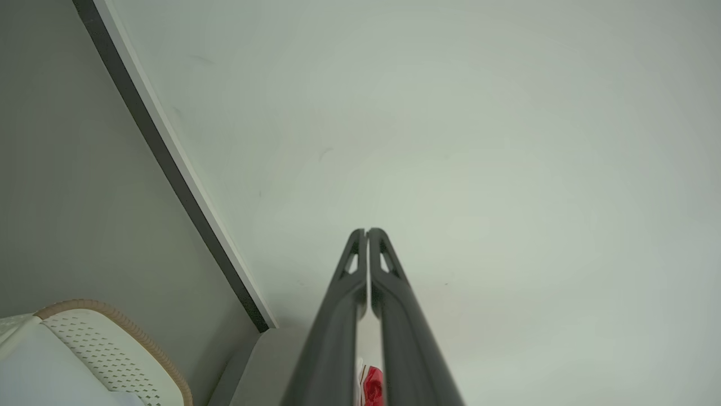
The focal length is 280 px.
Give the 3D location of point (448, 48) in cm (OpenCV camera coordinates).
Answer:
(14.7, -27.6, 44.7)

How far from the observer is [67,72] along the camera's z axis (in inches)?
16.55

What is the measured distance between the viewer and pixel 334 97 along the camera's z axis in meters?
0.498

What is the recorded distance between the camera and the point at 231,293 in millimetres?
771

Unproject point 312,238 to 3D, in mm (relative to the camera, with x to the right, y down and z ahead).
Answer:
(-118, 59, 675)

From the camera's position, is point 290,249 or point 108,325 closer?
point 108,325

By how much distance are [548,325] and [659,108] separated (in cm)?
59.6

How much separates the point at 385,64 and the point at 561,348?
948 mm

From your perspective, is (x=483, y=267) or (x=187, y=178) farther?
(x=483, y=267)

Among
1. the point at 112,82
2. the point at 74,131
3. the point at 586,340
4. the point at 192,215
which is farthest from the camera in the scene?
the point at 586,340

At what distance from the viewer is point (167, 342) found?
0.552m

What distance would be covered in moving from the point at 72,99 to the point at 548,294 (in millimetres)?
1095

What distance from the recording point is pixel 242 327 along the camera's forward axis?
2.622ft

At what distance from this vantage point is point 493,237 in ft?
2.086

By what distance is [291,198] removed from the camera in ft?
2.027

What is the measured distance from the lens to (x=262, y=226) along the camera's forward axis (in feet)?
2.187

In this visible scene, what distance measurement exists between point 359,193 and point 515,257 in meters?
0.412
